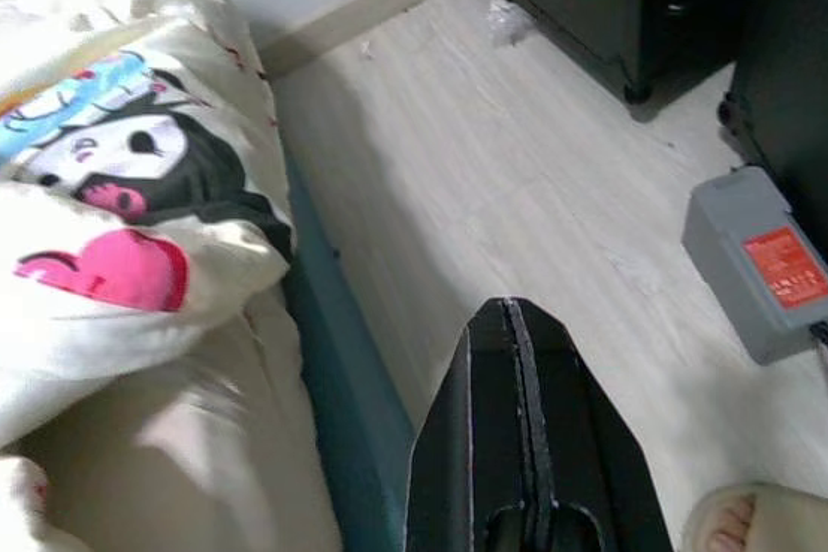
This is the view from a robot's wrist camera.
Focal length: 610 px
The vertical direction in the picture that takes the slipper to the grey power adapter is up.
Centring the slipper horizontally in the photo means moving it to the left.
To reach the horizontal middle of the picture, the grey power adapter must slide left.
